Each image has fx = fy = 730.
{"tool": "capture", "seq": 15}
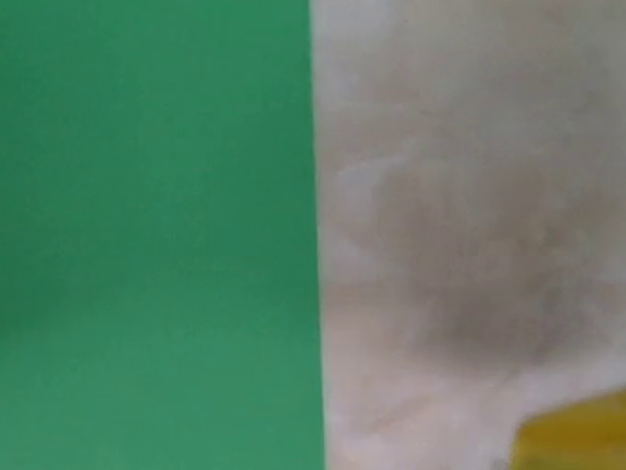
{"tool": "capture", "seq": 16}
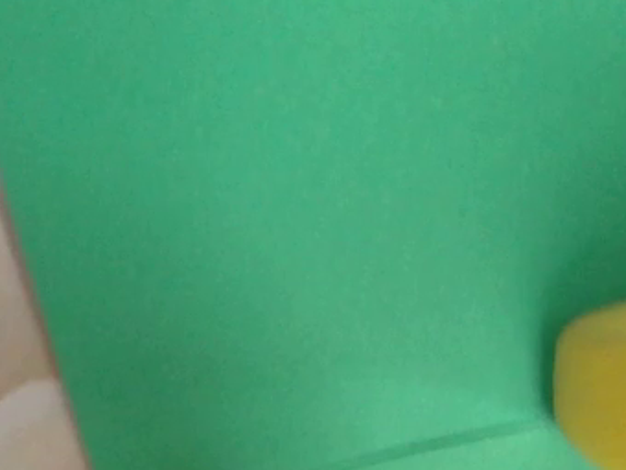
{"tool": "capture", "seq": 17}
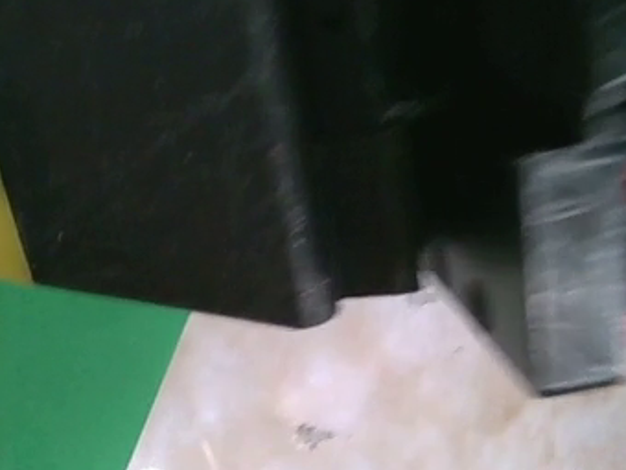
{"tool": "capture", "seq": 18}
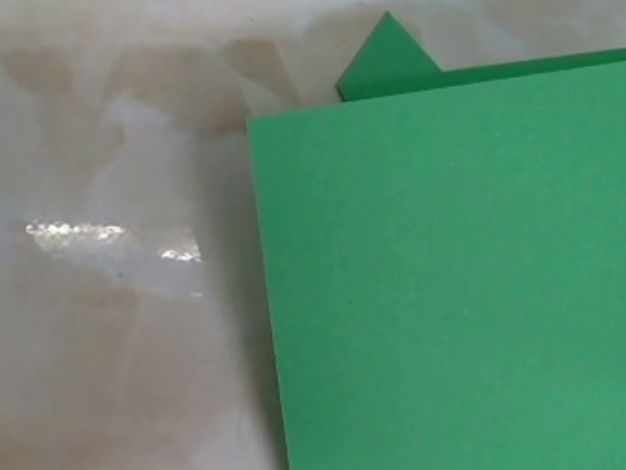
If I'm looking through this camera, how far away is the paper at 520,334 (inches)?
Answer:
about 4.9 inches
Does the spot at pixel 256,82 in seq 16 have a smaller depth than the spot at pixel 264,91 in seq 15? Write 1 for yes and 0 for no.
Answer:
1
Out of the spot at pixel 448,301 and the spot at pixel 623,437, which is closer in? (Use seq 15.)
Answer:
the spot at pixel 623,437
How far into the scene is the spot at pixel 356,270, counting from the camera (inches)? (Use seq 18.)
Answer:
about 4.5 inches
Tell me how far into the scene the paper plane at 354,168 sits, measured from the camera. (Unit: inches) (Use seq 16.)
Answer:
about 3.7 inches
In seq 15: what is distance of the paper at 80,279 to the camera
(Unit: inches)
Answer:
about 5.3 inches
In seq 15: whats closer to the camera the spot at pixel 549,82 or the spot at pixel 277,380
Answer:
the spot at pixel 277,380
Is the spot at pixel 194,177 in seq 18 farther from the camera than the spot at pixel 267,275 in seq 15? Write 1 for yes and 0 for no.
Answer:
0
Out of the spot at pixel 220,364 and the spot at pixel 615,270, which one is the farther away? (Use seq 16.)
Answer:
the spot at pixel 615,270
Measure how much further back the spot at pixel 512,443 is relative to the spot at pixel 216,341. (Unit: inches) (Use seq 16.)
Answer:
about 1.1 inches
